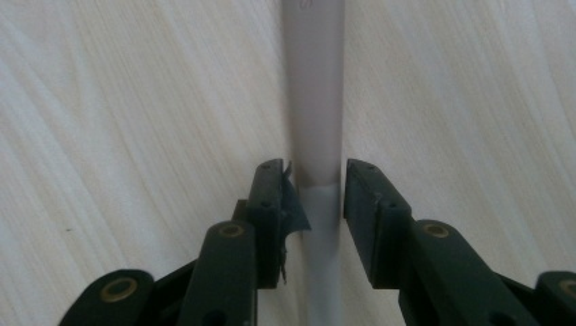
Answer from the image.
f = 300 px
Q: Tell me the distance from the camera to the spot at (307, 53).
A: Roughly 4.5 inches from the viewpoint.
Q: i need the depth for the spot at (552, 230)
A: About 5.0 inches from the camera.
Q: What is the distance between the camera and the spot at (439, 218)?
A: The depth is 4.9 inches.
Q: How much farther off is the spot at (516, 230) than the spot at (425, 222)?
A: By about 2.2 inches.
Q: How far does the camera sit from the spot at (247, 188)?
A: Roughly 4.8 inches from the viewpoint.
Q: Estimate the distance between the camera and the spot at (36, 257).
A: I'd estimate 4.6 inches.
